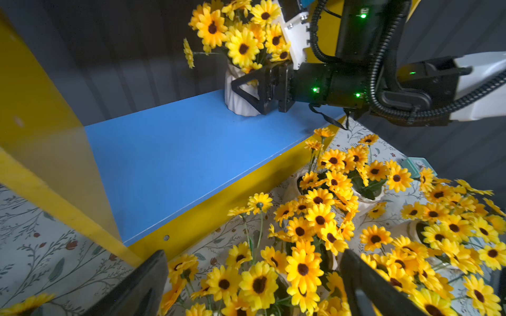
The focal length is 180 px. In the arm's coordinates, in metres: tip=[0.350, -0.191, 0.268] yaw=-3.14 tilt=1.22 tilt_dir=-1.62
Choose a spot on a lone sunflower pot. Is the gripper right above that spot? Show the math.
Lone sunflower pot: at (238, 105)
Going straight down, the gripper lands at: (238, 291)
Offset right in the image ≈ -0.017 m
Offset up in the image ≈ 0.274 m
Image right, in the arm's axes = (cos(yaw), sin(yaw)) = (cos(-3.14), sin(-3.14)) = (-1.000, -0.002)
Image up, in the arm's axes = (-sin(yaw), cos(yaw)) = (0.002, -1.000)
Move = offset right × image right + offset up × image up = -0.017 × (-1.000, -0.002) + 0.274 × (0.002, -1.000) = (0.018, -0.274) m
Target = tip + move = (0.350, -0.191) + (0.018, -0.274) = (0.368, -0.465) m
Distance to move = √(0.018² + (-0.274)²) = 0.275 m
Lined up (within 0.02 m)? 0.275 ≥ 0.02, so no
